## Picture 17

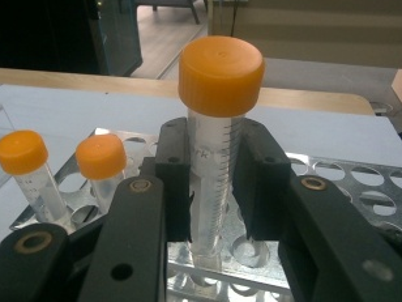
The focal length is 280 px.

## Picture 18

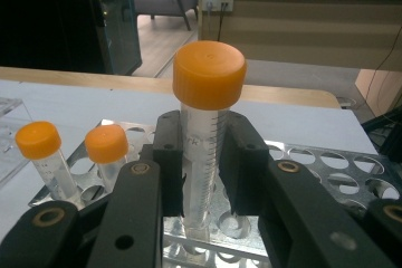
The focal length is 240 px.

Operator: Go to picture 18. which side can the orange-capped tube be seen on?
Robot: left
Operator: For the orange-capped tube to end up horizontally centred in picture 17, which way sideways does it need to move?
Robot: right
